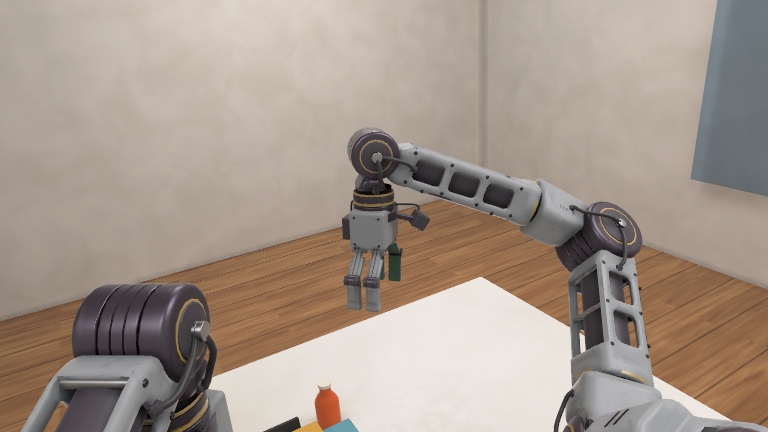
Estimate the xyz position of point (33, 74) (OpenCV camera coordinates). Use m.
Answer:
(-2.121, -0.856, 3.146)

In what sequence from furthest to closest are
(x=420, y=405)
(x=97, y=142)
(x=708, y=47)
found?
(x=97, y=142) > (x=708, y=47) > (x=420, y=405)

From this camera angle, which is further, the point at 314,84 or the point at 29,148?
the point at 314,84

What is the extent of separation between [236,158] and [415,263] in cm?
155.6

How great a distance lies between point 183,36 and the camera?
350.1 cm

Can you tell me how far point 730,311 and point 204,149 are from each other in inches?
138.94

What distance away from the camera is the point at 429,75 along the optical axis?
4.572m

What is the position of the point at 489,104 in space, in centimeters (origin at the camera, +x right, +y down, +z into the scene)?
(99.2, -104.8, 488.8)

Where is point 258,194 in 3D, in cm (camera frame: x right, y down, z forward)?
(-98.6, -16.9, 408.4)

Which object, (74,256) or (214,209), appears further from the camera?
(214,209)

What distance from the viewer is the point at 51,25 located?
122.96 inches

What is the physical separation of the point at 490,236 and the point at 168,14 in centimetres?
280.6

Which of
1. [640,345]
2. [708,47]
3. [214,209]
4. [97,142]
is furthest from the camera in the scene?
[214,209]

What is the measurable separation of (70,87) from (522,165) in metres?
3.544

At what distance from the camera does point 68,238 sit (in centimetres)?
349.4

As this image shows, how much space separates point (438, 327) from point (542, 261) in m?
2.321

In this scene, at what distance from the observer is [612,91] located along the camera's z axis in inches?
146.83

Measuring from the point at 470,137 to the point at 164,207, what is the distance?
9.217 ft

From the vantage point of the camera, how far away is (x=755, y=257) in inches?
124.30

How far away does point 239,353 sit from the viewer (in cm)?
290.6

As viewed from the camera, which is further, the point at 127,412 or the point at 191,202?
the point at 191,202

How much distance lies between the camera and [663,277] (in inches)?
132.26

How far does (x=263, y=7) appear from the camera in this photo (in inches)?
145.98
